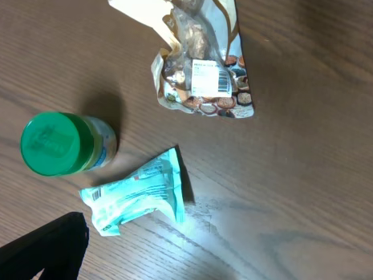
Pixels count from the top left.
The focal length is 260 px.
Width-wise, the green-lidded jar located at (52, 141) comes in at 61 mm.
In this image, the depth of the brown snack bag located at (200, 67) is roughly 292 mm.
